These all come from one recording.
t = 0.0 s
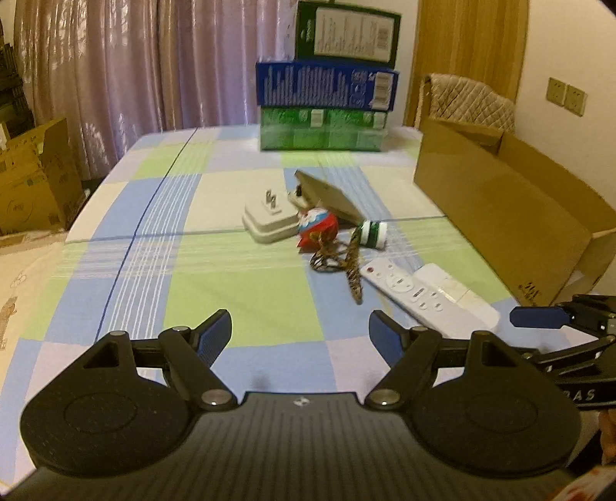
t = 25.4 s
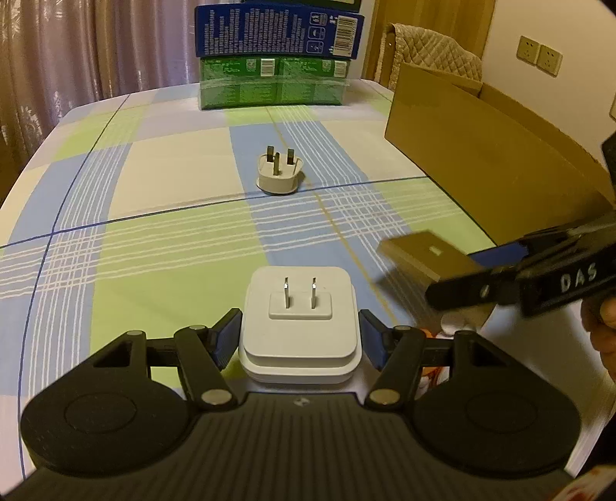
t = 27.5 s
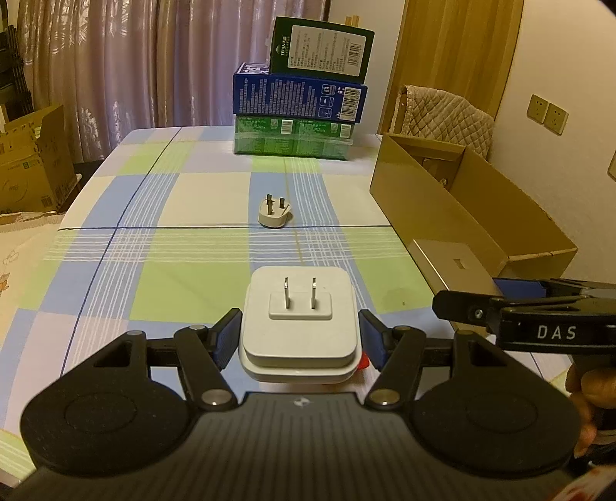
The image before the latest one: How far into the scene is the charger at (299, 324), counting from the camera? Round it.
Around 13 cm.
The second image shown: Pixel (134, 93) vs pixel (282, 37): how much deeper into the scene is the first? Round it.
Around 13 cm.
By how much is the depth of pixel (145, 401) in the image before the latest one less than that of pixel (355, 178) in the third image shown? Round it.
54 cm.
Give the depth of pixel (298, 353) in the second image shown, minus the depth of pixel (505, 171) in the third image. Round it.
-74 cm.
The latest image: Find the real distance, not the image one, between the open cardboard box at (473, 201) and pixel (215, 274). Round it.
Around 52 cm.
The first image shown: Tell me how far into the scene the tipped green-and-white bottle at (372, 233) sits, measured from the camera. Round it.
Around 33 cm.
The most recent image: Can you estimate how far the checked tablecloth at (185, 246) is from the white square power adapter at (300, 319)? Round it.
Around 30 cm.
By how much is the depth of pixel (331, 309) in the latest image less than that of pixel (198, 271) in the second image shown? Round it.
8 cm.
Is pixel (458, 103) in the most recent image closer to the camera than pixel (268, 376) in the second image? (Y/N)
N.
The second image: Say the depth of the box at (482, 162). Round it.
Around 26 cm.
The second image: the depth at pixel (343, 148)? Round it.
Around 38 cm.
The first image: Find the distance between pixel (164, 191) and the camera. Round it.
Around 43 cm.
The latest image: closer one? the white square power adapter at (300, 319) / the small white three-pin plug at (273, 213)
The white square power adapter.
